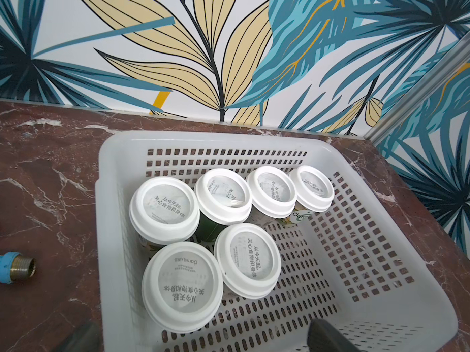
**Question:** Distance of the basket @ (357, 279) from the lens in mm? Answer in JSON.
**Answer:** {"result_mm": 322}

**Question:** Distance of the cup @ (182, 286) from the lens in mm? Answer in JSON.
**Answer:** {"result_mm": 197}

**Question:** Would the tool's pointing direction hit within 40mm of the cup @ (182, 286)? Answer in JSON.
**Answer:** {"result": false}

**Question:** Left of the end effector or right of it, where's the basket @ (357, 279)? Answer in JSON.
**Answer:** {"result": "right"}

